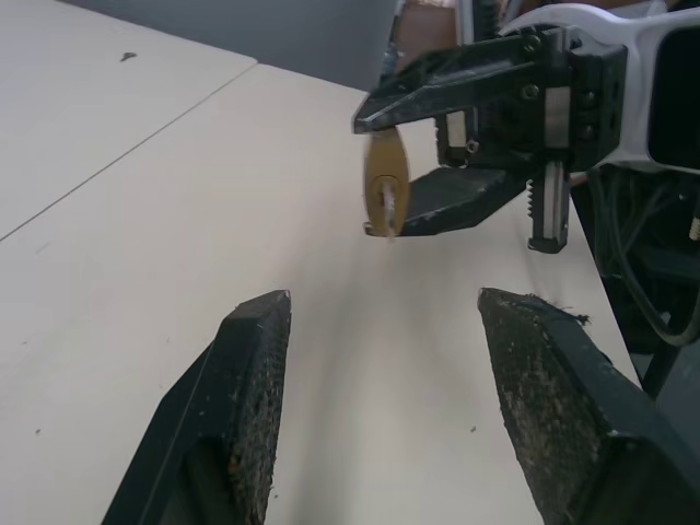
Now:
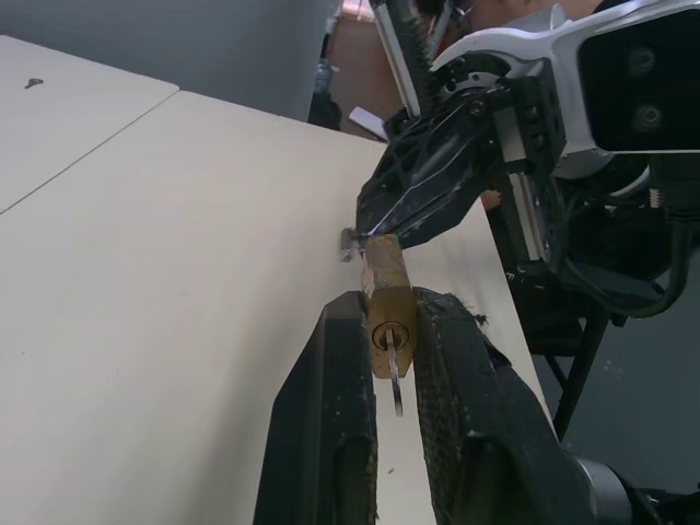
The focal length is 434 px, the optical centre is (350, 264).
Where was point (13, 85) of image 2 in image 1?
[110, 59]
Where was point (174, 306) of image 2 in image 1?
[258, 257]
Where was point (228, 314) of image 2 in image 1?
[308, 267]
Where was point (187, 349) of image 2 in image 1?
hidden
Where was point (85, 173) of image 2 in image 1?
[174, 135]
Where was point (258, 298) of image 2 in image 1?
[337, 254]
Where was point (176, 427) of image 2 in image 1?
hidden
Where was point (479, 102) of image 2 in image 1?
moved
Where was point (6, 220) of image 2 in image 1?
[106, 173]
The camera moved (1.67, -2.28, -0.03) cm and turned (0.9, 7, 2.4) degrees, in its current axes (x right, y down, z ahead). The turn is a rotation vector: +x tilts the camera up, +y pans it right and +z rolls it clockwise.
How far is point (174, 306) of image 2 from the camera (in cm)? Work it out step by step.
Match in image 1: (258, 257)
Lens distortion: small
With the camera's turn undone = (258, 257) rotated by (-0.9, -7, -2.4) degrees = (201, 269)
Parallax in y = 269 - 306 = -37 px
Pixels from centre = 269 - 264 = 5 px
Depth = (focal length · move down - pixels from centre · move ahead) / parallax = (434 · (-2.28) - 5 · (-0.03)) / (-37) = (-989.52 - (-0.15)) / (-37) = -989.37 / (-37) = 26.7 cm
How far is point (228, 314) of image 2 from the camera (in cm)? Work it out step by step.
Match in image 1: (308, 267)
Lens distortion: small
With the camera's turn undone = (308, 267) rotated by (-0.9, -7, -2.4) degrees = (254, 277)
Parallax in y = 277 - 314 = -37 px
Pixels from centre = 277 - 264 = 13 px
Depth = (focal length · move down - pixels from centre · move ahead) / parallax = (434 · (-2.28) - 13 · (-0.03)) / (-37) = (-989.52 - (-0.39)) / (-37) = -989.13 / (-37) = 26.7 cm
